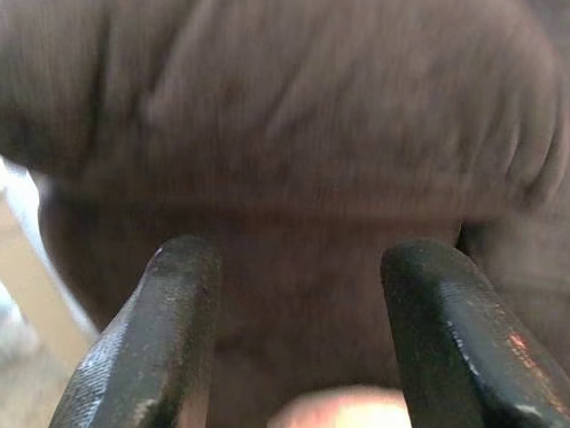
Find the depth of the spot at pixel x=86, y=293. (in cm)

It's roughly 24 centimeters from the lens.

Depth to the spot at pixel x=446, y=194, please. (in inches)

About 7 inches.

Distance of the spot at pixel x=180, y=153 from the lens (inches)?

Looks like 6 inches.

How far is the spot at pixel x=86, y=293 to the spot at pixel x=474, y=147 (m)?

0.20 meters or so.

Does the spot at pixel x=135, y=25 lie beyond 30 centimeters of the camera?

nope

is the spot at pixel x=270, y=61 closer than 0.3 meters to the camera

yep

